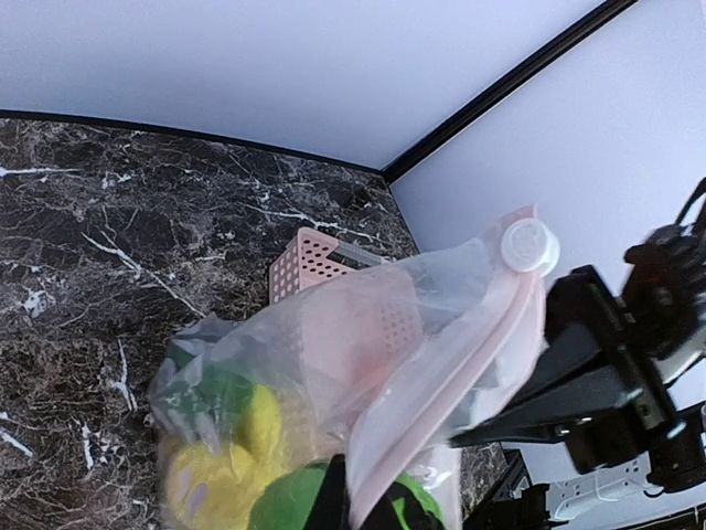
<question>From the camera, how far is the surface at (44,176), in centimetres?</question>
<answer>32.6 cm</answer>
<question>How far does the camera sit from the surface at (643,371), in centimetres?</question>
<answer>13.7 cm</answer>
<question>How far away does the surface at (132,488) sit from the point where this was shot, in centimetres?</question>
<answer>26.2 cm</answer>
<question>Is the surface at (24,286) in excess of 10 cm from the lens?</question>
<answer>yes</answer>
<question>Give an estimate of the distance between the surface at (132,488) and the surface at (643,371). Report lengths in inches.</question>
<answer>15.2 in</answer>
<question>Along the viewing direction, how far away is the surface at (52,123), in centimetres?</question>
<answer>35.3 cm</answer>
